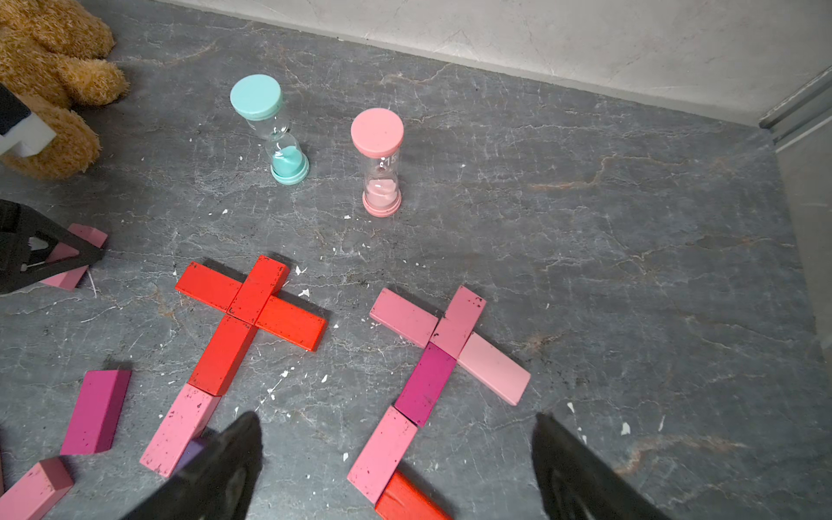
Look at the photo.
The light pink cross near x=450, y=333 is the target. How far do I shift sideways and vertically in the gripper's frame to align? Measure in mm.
right 42 millimeters, then down 85 millimeters

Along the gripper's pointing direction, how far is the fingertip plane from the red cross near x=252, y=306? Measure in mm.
162 millimeters

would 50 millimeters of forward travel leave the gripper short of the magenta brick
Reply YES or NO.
YES

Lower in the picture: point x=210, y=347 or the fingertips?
the fingertips

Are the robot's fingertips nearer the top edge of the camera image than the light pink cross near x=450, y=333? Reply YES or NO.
NO

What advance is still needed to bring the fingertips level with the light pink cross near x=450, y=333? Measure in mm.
146 millimeters

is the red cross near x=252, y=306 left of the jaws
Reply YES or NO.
YES

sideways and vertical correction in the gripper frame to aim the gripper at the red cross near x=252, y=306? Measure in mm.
left 141 millimeters, then down 69 millimeters

